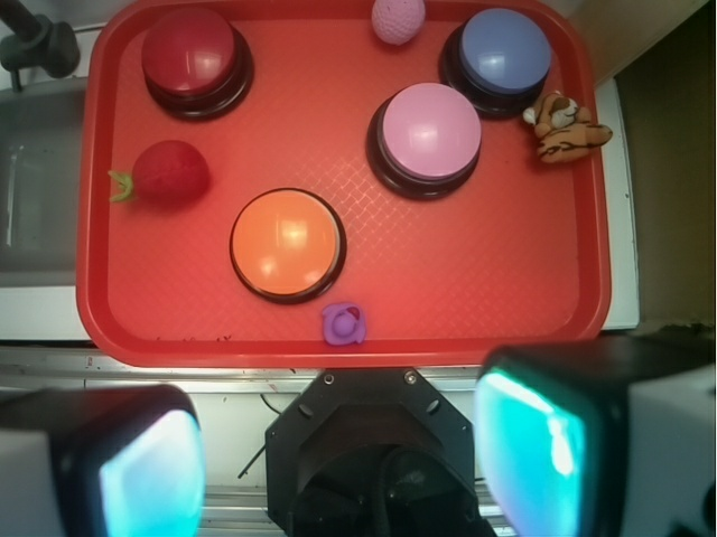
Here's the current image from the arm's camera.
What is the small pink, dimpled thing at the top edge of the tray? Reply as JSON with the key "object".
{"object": "ball"}

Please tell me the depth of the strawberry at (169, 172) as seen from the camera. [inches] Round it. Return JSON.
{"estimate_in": 10}

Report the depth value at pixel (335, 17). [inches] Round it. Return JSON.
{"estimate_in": 12}

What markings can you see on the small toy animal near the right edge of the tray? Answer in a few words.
Dark stripes on orange-brown

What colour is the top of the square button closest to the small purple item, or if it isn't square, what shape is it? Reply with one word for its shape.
Round

